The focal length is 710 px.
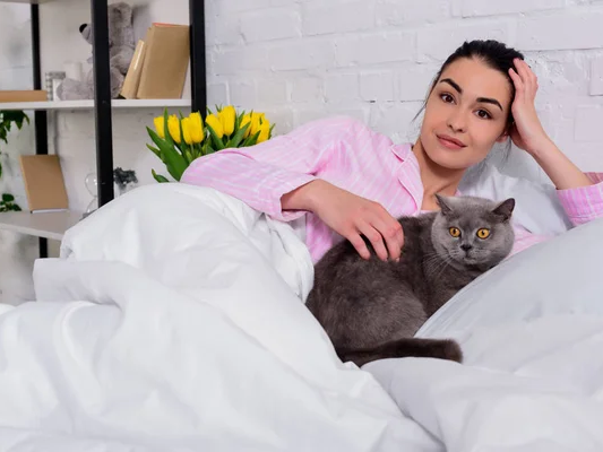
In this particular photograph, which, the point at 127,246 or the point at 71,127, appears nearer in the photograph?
the point at 127,246

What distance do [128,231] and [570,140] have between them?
1.04 m

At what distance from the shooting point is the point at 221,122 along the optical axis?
1.96 metres

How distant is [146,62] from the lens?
2.28 meters

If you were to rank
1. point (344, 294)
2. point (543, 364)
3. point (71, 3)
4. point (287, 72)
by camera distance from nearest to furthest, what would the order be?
point (543, 364)
point (344, 294)
point (287, 72)
point (71, 3)

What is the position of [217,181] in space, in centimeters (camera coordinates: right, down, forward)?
(-16, -9, 138)

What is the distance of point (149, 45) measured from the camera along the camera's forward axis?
2252mm

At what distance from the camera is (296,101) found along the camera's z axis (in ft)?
7.18

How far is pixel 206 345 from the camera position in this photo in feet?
2.65

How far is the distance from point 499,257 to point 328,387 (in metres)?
0.63

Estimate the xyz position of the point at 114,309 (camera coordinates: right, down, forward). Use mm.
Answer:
(-231, 103, 885)

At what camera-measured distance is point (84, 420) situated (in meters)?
0.78

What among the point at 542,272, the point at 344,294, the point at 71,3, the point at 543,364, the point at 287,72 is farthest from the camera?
the point at 71,3

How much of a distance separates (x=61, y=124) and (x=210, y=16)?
0.92m

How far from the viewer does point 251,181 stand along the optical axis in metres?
1.34

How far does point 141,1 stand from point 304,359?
202cm

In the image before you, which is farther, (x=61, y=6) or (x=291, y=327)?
(x=61, y=6)

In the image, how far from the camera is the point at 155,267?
1059 millimetres

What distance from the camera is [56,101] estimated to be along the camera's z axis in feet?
8.11

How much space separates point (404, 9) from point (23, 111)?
1807mm

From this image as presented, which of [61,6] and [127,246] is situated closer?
[127,246]

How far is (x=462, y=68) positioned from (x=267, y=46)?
3.03 ft

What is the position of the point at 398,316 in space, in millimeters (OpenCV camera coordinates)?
(161, 150, 1173)
